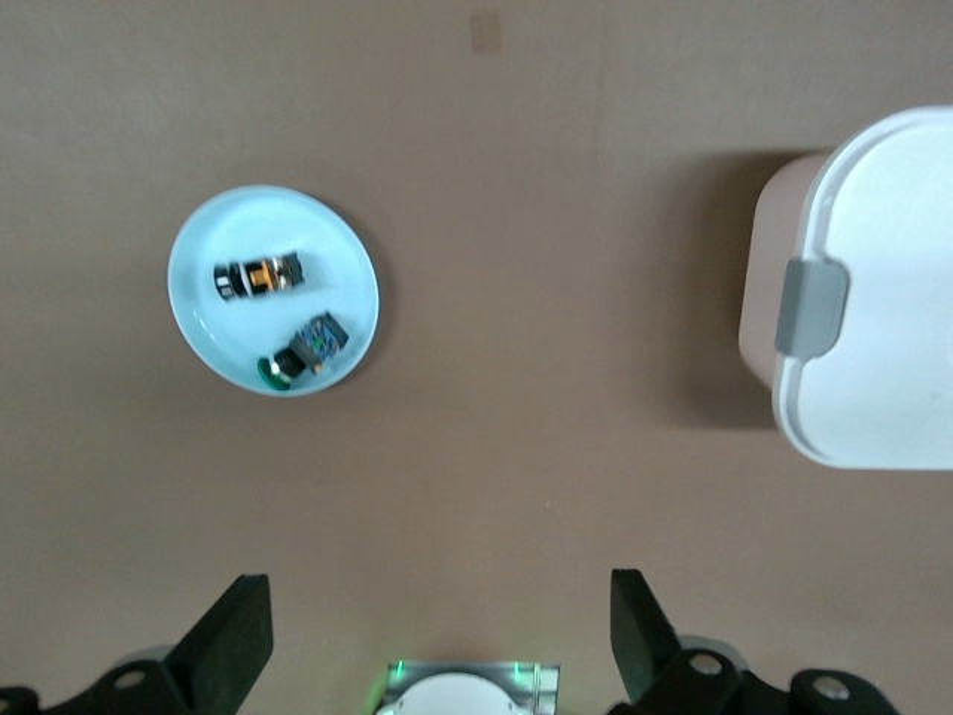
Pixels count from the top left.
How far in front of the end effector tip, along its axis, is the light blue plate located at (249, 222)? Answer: Approx. 35 centimetres.
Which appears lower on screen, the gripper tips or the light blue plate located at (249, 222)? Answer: The gripper tips are lower in the photo.
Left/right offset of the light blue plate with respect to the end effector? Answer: From here, 19 centimetres left.
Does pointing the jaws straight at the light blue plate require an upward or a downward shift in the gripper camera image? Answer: Up, in its own frame.
